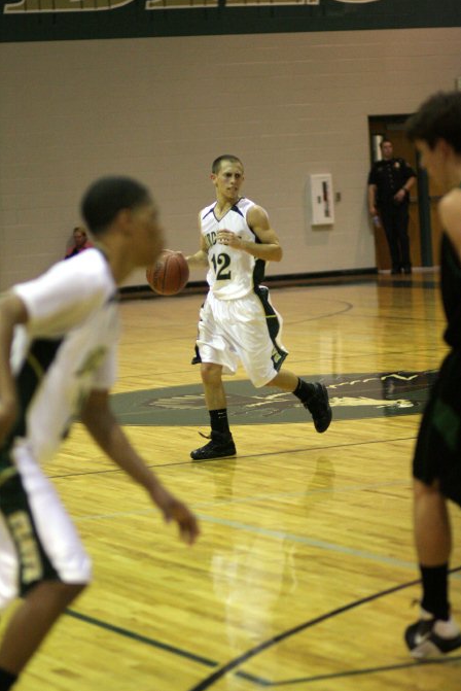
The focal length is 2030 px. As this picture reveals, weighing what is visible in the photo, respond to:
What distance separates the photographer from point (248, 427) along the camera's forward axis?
1328cm

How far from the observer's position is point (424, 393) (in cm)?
1449

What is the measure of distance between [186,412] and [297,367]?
10.4 ft

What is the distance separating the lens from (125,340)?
2261 centimetres

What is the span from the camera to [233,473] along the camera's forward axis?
36.2 ft

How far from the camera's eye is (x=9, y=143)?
99.7 feet

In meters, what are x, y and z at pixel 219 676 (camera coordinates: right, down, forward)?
(-0.03, 0.96, 5.90)

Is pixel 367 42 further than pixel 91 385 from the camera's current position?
Yes

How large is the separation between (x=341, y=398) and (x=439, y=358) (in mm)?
3090

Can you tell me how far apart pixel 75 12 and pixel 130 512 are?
71.8 ft

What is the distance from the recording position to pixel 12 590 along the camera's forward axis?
15.7 feet

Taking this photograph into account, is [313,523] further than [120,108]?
No

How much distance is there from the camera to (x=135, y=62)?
31.4m

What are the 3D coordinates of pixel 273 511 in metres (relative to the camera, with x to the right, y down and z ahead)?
(0.20, 0.77, 9.46)

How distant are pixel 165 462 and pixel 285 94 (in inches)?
874

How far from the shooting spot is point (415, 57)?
113ft

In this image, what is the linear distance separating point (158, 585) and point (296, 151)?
86.5 feet

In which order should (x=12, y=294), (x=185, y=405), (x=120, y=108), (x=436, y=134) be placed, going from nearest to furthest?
(x=12, y=294), (x=436, y=134), (x=185, y=405), (x=120, y=108)

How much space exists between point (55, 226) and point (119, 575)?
23366mm

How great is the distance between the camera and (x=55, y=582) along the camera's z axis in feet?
15.2

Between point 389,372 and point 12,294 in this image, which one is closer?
point 12,294

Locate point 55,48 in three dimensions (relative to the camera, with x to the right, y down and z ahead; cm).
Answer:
(-264, -447, 3059)

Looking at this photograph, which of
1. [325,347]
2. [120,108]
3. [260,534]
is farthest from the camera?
[120,108]
